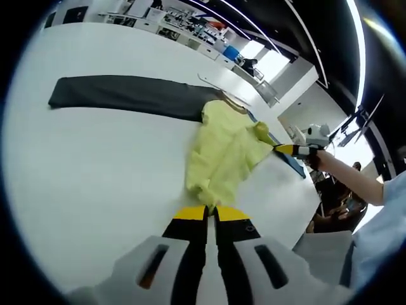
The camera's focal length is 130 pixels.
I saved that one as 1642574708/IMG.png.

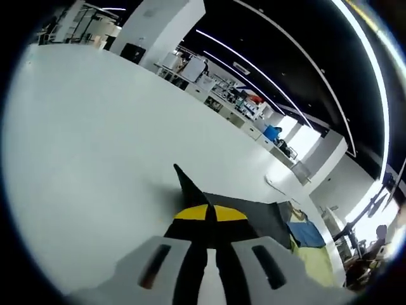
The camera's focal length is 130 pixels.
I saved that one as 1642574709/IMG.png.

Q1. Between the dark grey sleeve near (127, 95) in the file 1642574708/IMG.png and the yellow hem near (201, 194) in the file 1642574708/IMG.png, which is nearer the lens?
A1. The yellow hem.

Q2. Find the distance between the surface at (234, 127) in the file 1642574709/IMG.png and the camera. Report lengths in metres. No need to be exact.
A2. 0.89 meters from the camera.

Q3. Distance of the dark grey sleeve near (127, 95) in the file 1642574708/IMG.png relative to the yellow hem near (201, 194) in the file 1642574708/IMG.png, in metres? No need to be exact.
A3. About 0.20 meters apart.

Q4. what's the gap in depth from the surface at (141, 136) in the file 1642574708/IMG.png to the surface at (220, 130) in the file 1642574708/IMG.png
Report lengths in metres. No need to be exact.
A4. The surface at (220, 130) in the file 1642574708/IMG.png is farther by 0.12 meters.

